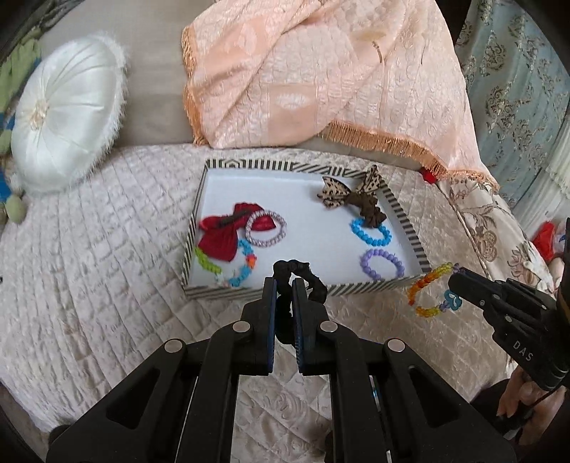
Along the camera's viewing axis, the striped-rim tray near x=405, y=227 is 33.0cm out.
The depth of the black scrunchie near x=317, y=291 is 13.7cm.
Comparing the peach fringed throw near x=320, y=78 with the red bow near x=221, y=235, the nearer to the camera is the red bow.
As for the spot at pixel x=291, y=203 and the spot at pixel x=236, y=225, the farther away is the spot at pixel x=291, y=203.
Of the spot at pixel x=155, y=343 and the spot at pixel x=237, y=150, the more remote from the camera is the spot at pixel x=237, y=150.
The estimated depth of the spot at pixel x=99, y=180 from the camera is 32.3cm.
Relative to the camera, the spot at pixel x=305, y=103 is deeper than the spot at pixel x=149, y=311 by 18.1cm.
